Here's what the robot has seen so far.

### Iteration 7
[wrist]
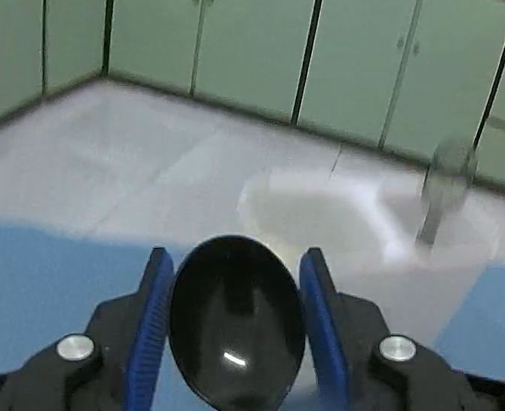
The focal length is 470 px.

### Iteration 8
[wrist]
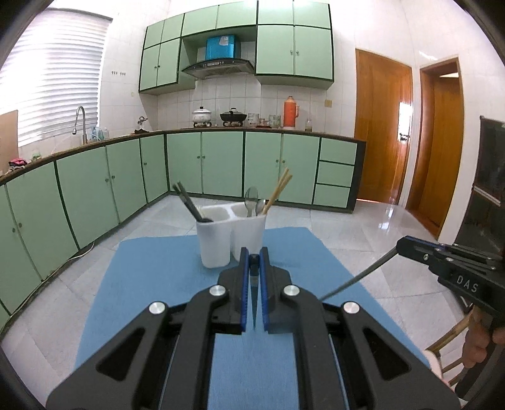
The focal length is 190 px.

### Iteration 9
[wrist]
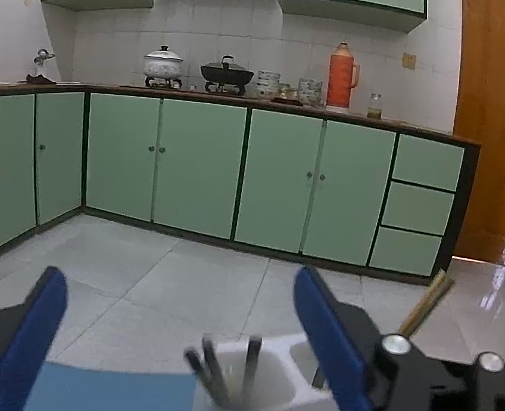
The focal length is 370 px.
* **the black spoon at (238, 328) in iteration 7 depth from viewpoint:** 11cm.
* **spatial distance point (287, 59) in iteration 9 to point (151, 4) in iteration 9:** 99cm.
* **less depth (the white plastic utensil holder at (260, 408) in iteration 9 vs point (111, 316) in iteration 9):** The white plastic utensil holder at (260, 408) in iteration 9.
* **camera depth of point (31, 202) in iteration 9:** 154cm.
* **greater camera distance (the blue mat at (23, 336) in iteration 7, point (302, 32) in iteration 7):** Point (302, 32) in iteration 7.
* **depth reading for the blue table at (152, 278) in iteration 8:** 36cm.
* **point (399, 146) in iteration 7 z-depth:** 175cm.
